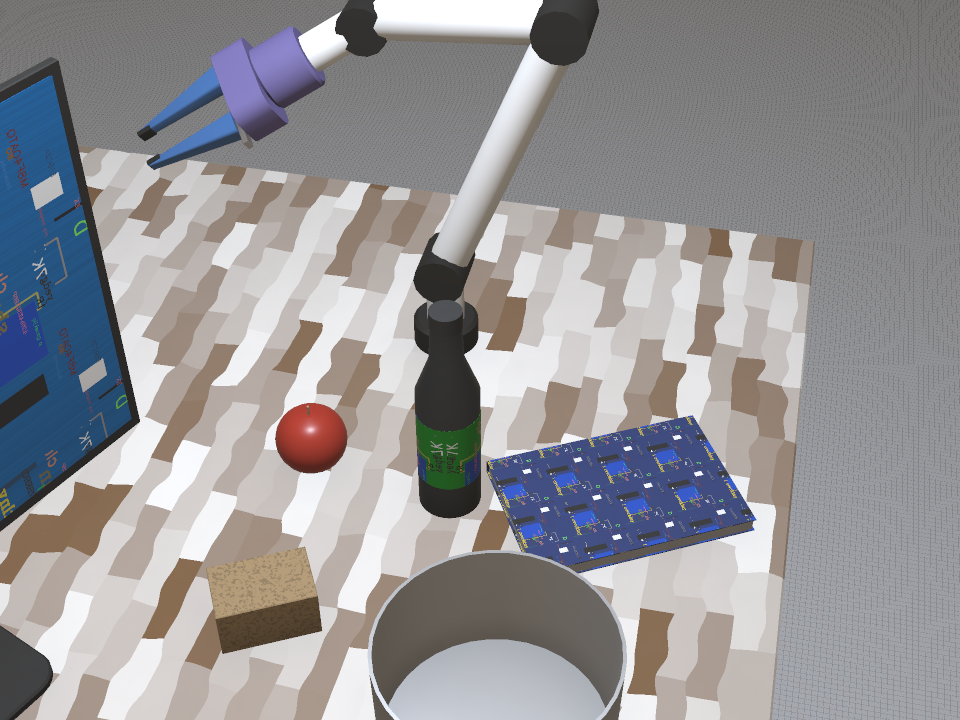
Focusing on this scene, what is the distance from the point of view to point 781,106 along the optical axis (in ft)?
10.812

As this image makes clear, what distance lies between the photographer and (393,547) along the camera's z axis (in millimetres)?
1318

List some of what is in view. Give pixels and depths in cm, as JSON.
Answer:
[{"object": "book", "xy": [619, 496], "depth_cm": 134.5}]

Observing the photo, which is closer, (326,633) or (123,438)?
(326,633)

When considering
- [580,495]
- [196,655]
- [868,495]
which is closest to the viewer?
[196,655]

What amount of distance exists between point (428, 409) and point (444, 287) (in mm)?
232

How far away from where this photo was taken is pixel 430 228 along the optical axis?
169.5 centimetres

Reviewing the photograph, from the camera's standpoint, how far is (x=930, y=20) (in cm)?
360.5

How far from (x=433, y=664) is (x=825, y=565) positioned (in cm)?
119.8

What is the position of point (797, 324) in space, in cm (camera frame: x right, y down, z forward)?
(35.0, -3.9, 155.8)

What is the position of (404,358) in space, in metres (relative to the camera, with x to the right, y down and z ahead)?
(-0.081, -0.002, 1.518)

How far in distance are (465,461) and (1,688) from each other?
0.445m

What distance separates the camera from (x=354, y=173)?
3.094 m

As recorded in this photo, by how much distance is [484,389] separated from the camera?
148.1cm

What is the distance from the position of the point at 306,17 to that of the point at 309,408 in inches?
96.94

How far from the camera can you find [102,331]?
120.3 cm

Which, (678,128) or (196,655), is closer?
(196,655)

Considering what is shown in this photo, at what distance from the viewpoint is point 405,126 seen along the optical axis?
10.620 feet
